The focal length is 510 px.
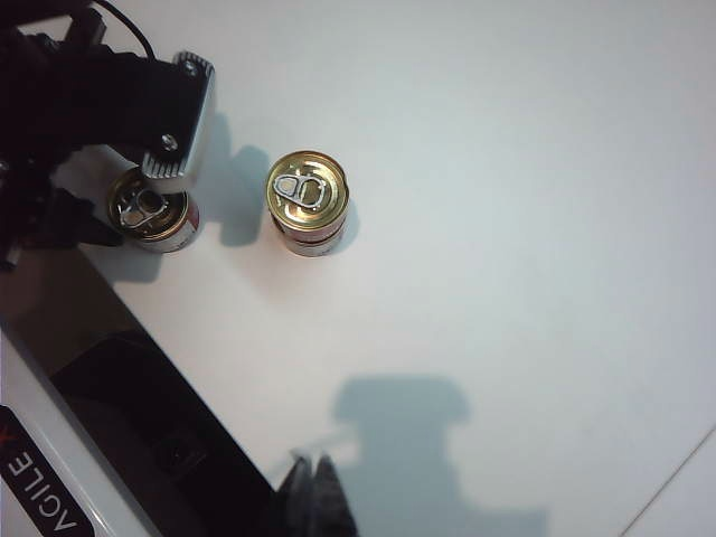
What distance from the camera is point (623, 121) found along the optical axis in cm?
43.7

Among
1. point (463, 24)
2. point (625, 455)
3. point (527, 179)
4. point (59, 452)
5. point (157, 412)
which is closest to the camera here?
point (59, 452)

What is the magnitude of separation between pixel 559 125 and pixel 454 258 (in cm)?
15.1

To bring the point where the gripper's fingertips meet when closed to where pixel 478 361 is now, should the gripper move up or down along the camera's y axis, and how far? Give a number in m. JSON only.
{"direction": "down", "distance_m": 0.034}

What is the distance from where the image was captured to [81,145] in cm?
25.3

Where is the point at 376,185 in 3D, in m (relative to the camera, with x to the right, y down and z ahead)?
(0.010, -0.065, 0.406)

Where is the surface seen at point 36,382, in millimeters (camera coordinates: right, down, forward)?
(-231, 81, 360)

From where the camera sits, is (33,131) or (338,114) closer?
(33,131)

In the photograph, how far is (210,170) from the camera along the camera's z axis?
1.305ft

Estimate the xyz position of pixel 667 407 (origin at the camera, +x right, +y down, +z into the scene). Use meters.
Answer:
(0.227, 0.106, 0.384)

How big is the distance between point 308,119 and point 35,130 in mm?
210

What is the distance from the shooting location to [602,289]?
40.1cm

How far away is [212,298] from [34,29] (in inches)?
10.63

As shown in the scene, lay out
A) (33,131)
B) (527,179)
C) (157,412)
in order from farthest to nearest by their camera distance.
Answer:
(157,412) → (527,179) → (33,131)

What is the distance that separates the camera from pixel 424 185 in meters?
0.410

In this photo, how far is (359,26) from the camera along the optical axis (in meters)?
0.438

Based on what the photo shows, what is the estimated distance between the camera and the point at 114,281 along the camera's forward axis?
372 millimetres

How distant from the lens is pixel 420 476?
0.359 meters

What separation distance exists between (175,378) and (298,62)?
10.62 inches

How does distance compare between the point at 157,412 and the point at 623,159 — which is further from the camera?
the point at 157,412

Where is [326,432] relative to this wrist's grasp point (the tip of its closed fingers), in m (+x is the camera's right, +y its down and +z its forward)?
(-0.018, 0.080, 0.264)

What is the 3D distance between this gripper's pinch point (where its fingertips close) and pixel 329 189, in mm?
210

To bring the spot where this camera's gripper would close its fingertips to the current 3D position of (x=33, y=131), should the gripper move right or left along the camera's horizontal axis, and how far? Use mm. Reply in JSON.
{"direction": "left", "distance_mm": 151}

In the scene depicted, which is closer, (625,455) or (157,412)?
(625,455)

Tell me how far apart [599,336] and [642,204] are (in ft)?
0.391

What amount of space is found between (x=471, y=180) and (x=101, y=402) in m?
0.760

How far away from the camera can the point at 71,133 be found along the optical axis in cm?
24.7
